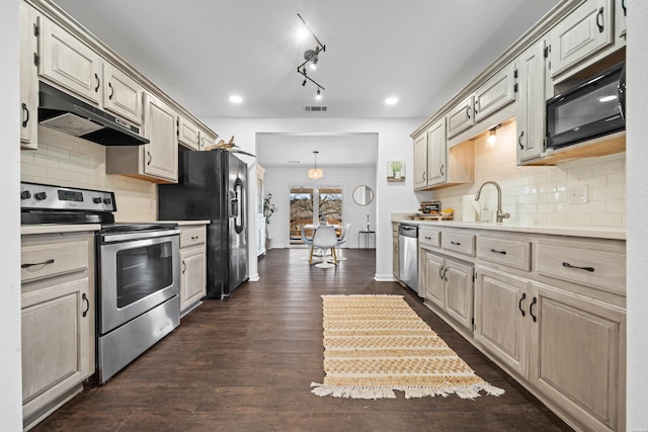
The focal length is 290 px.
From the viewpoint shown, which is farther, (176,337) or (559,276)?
(176,337)

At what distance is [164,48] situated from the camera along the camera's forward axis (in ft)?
8.29

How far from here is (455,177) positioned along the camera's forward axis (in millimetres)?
3199

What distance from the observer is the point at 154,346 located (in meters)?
2.08

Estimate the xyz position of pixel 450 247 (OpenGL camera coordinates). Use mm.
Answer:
(1077, -268, -2439)

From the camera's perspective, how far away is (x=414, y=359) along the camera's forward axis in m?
1.86

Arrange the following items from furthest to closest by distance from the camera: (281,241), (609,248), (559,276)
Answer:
1. (281,241)
2. (559,276)
3. (609,248)

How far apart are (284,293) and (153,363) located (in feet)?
5.63

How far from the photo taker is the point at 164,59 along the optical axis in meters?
2.71

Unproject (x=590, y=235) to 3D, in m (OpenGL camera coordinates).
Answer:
(1.10, -0.08, -1.17)

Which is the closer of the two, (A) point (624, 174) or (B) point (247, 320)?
(A) point (624, 174)

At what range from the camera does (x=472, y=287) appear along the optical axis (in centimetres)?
209

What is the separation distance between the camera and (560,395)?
1.30 metres

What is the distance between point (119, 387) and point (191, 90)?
3.05 meters

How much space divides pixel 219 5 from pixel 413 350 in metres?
2.78

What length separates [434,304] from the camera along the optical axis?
274cm

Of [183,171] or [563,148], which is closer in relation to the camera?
[563,148]

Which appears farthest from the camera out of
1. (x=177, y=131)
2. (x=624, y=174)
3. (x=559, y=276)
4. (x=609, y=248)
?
(x=177, y=131)

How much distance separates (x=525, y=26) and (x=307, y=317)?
299 cm

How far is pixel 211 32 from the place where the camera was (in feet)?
7.63

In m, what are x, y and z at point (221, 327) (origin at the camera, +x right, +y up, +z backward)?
(-0.88, -0.95, -2.43)

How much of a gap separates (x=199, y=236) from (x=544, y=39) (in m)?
3.27

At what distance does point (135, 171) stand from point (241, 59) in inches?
55.8
